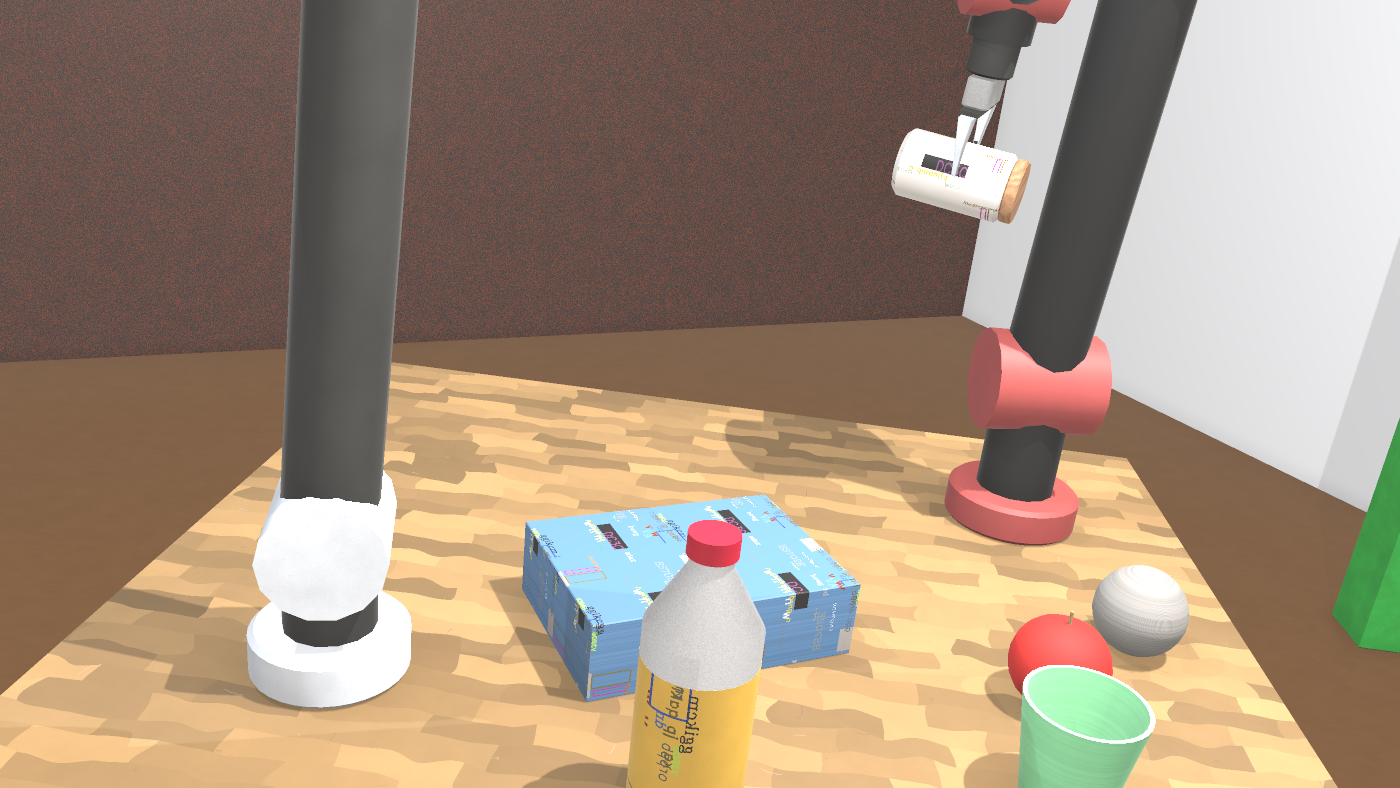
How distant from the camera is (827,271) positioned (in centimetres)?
479.1

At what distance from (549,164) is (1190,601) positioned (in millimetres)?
3389

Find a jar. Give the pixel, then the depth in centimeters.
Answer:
(975,180), 132.5 centimeters

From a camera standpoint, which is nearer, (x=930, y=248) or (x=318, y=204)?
(x=318, y=204)

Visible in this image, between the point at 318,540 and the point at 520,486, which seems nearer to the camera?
the point at 318,540

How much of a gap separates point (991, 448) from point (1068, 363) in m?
0.113

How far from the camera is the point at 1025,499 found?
1.081 meters

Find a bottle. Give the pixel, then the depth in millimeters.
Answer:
[698,671], 610 millimeters

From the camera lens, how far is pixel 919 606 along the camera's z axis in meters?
0.948

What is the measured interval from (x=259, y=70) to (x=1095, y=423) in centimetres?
323.4

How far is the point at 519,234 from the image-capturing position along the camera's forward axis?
13.568ft

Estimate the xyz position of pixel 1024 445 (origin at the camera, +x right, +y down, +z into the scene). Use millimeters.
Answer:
(303, 48, 1064)

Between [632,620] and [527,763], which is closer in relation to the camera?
[527,763]

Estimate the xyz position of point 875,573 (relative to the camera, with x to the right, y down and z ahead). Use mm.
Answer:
(153, 157, 993)

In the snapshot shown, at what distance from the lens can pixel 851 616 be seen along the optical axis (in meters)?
0.858

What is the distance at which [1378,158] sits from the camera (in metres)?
3.432

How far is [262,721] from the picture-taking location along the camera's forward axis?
72.8 centimetres

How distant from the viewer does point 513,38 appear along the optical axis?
3.872m

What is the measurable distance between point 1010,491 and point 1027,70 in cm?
406.1
